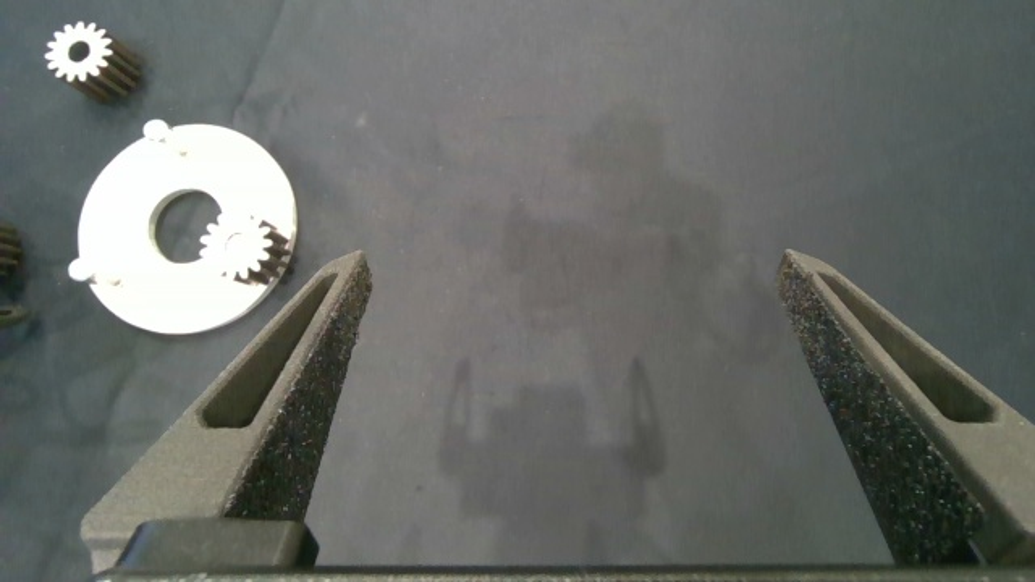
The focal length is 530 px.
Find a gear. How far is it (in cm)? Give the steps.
Pixel: (91, 59)
Edge pixels: (77, 87), (109, 37)
Size in the image = √((109 - 77)² + (87 - 37)²) = 59 px
Physical size ≈ 3.9 cm
Depth = focal length × physical size / size in the image = 530 × 3.9 / 59 = 35.0 cm
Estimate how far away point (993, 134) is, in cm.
34.4
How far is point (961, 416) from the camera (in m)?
0.081
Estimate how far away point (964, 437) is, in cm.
7.3
